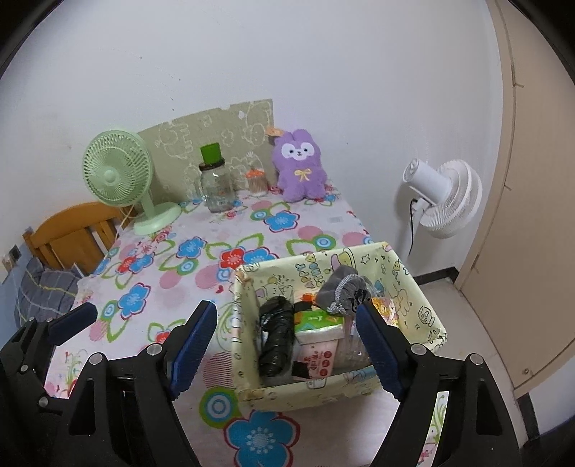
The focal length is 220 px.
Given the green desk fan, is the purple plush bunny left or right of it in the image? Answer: right
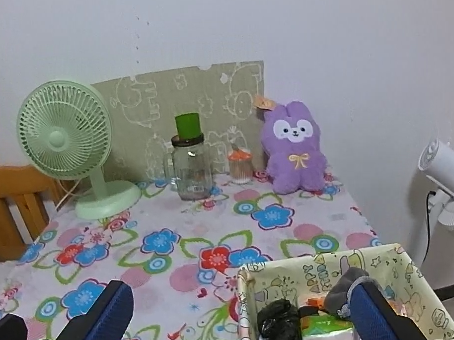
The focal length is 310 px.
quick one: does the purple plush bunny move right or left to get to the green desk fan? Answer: left
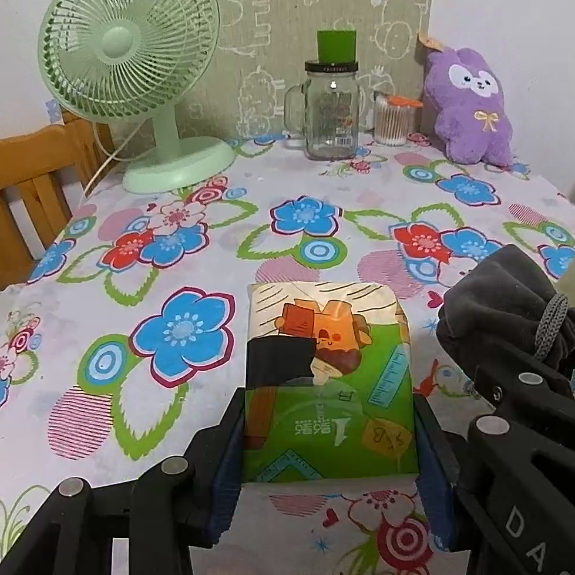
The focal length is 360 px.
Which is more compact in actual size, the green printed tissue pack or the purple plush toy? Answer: the green printed tissue pack
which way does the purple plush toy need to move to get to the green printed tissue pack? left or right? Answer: left
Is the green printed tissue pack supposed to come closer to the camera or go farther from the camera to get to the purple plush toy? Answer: farther
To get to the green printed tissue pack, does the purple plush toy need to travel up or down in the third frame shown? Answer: down
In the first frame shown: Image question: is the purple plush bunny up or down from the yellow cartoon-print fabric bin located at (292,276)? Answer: up
